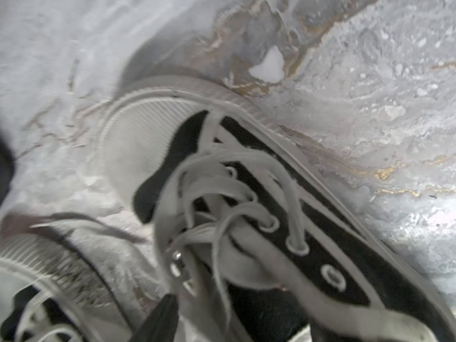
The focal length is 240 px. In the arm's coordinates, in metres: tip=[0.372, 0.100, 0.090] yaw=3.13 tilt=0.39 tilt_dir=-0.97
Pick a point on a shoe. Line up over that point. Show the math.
Shoe: at (44, 297)
Where the gripper would land: (273, 230)
Error right in the image ≈ -0.162 m
Error up in the image ≈ -0.050 m
Image right, in the arm's axes = (cos(yaw), sin(yaw)) = (cos(3.13), sin(3.13)) = (-1.000, 0.012)
Image up, in the arm's axes = (-sin(yaw), cos(yaw)) = (-0.012, -1.000)
Move = error right × image right + error up × image up = -0.162 × (-1.000, 0.012) + (-0.050) × (-0.012, -1.000) = (0.163, 0.048) m
New position = tip + move = (0.372, 0.100) + (0.163, 0.048) = (0.535, 0.148) m
Distance to move = √(0.163² + 0.048²) = 0.170 m
Already lined up (within 0.02 m)? 0.170 ≥ 0.02, so no
